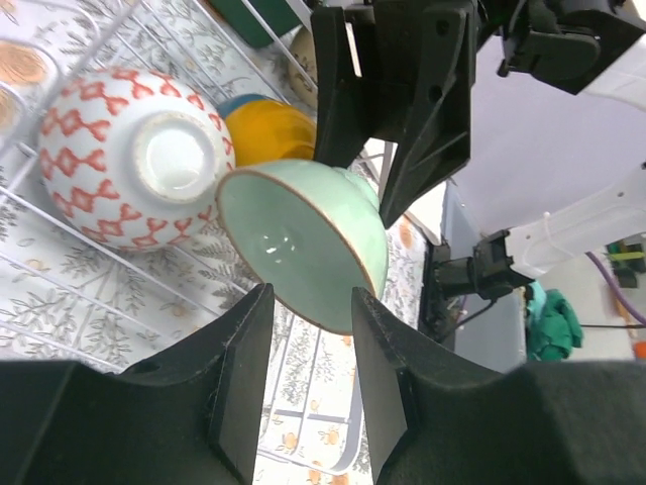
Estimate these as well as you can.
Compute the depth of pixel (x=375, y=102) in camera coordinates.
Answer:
28.4 cm.
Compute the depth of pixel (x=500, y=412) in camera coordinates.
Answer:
3.9 cm.
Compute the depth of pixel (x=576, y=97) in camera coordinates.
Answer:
67.0 cm.
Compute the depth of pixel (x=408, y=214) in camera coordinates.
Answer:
63.8 cm.
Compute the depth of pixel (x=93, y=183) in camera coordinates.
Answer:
21.0 cm.
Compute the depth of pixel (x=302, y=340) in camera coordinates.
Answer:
38.9 cm.
